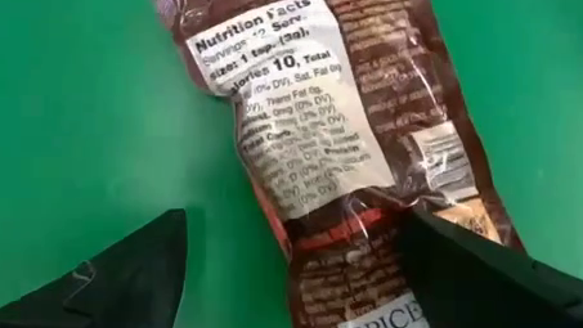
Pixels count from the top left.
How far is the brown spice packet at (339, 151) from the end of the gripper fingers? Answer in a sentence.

The distance separating the brown spice packet at (339, 151) from the fingertips is 0.9 inches.

